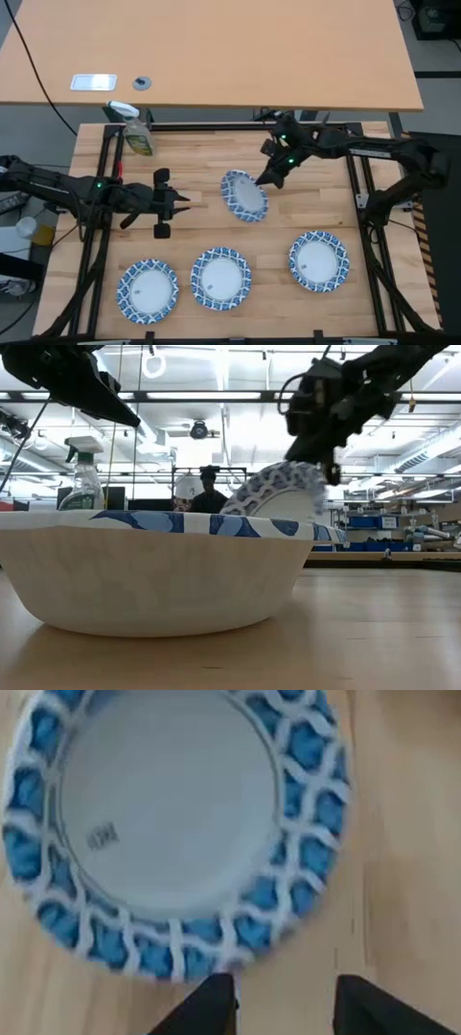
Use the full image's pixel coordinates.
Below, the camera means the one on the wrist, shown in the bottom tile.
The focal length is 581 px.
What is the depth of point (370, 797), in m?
0.389
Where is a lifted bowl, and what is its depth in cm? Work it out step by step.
Location: (175, 787)
Endpoints: (2, 793), (349, 793)
Span in the image = 349 - 2 = 347 px
Actual span ≈ 15.6 cm
Distance = focal length * actual span / span in the image = 581 * 15.6 / 347 = 26.1 cm
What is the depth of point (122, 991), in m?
0.345
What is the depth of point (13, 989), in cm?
36.4
